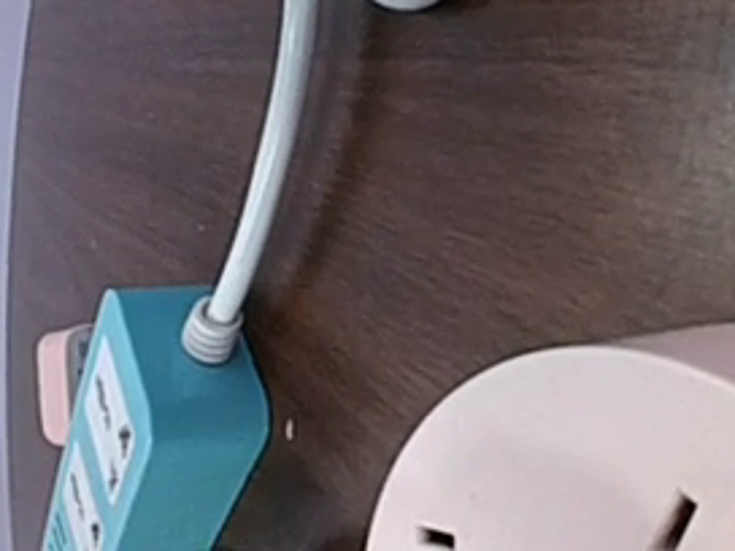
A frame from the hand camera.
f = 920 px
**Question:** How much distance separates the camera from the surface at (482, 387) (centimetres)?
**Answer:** 11 cm

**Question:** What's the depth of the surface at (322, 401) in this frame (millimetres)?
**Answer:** 199 mm

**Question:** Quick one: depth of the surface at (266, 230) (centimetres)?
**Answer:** 20 cm

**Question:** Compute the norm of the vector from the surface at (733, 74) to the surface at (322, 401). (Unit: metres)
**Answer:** 0.12 m

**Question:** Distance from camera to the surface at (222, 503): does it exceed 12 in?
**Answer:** no

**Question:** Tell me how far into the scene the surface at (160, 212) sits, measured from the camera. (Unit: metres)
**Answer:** 0.29 m

